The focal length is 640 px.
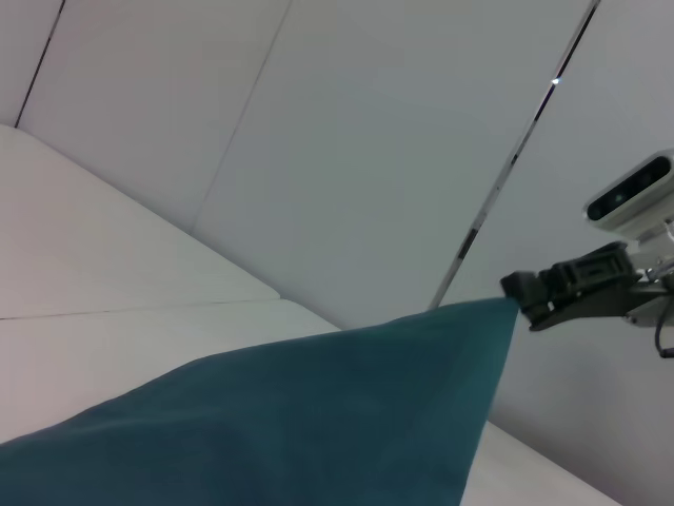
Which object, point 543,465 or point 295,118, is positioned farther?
point 295,118

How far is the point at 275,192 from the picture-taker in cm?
92.1

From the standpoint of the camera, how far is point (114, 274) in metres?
0.66

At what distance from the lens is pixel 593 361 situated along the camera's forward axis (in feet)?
2.52

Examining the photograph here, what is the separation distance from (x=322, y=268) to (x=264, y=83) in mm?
281

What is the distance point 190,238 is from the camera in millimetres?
947

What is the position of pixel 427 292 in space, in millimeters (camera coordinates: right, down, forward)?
(127, 46, 840)

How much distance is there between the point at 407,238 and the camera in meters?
0.85

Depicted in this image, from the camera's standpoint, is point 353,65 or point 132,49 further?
point 132,49

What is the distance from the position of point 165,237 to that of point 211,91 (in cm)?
23.8

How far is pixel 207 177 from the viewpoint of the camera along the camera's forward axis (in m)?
0.96

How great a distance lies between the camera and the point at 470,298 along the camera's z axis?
2.692ft

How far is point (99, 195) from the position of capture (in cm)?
92.9

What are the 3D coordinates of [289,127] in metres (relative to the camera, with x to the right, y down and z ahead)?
(-0.058, -0.186, 0.915)

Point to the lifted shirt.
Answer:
[315, 422]

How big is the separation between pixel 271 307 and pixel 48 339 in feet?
1.18

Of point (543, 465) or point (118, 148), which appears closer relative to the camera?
point (543, 465)

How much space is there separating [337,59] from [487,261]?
345mm
